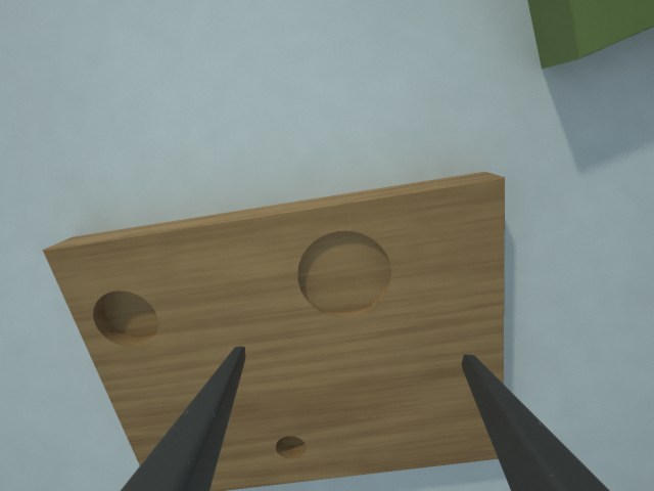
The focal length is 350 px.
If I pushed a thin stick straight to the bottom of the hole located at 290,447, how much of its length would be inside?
0.8cm

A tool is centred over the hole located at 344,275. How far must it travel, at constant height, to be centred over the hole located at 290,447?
10.6cm

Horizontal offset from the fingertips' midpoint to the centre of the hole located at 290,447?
10.6cm

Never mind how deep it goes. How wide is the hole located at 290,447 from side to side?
1.7cm

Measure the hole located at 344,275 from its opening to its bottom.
0.4cm

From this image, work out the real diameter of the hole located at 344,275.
4.2cm

